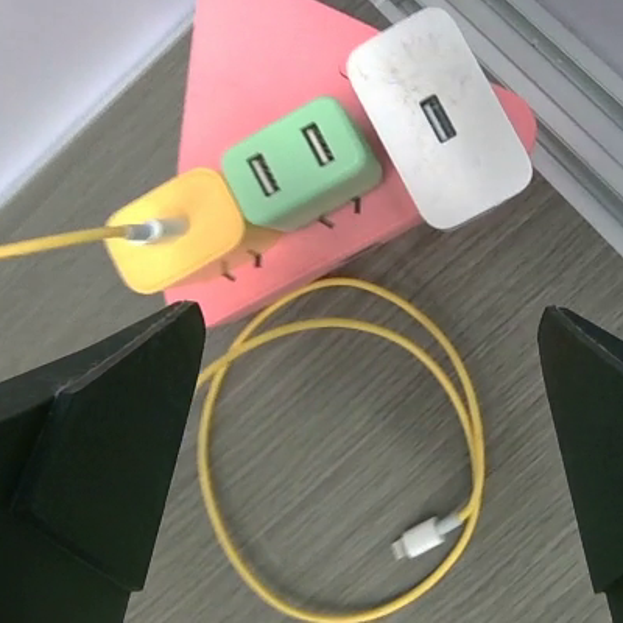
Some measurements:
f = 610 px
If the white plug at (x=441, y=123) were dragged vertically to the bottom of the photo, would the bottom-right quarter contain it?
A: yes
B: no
A
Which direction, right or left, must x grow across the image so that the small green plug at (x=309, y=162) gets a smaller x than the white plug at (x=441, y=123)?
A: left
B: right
B
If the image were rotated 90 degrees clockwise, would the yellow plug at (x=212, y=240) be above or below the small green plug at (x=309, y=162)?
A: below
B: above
B
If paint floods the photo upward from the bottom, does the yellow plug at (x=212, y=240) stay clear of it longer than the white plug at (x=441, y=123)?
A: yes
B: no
B
